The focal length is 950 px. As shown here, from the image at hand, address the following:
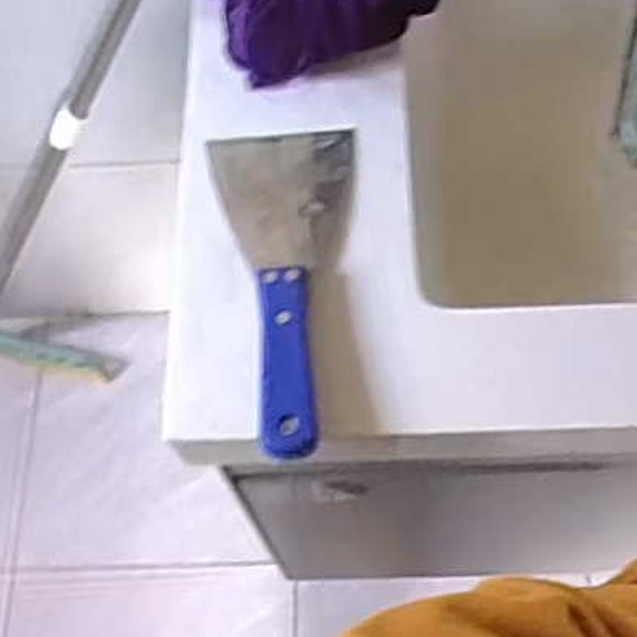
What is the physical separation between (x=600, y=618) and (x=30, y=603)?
1.20 metres

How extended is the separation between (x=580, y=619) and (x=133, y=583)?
114.0 centimetres

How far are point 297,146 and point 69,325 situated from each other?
37.39 inches

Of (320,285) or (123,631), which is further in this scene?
(123,631)

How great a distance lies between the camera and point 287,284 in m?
0.55

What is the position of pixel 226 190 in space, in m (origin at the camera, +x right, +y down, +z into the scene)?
(-0.059, -0.082, 0.610)

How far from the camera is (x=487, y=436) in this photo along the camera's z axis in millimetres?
580

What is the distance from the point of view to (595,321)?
57.1 centimetres

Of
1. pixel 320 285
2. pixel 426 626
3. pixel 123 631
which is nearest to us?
pixel 426 626

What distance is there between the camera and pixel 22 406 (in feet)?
4.77

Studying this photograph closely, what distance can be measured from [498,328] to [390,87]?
0.598 ft

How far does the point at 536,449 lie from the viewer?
583 mm

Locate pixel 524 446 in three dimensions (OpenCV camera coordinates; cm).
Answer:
(12.9, 8.0, 58.4)

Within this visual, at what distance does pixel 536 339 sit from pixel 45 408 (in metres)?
1.02

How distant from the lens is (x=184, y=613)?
1312 mm

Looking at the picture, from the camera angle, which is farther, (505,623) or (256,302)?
(256,302)

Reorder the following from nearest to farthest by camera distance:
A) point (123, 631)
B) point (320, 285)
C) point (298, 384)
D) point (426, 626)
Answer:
point (426, 626)
point (298, 384)
point (320, 285)
point (123, 631)

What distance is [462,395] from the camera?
22.53 inches

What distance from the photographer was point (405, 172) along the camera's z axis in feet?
1.99

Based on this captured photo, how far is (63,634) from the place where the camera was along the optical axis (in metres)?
1.32

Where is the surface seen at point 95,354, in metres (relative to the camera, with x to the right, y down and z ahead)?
(-0.336, 0.055, 1.440)
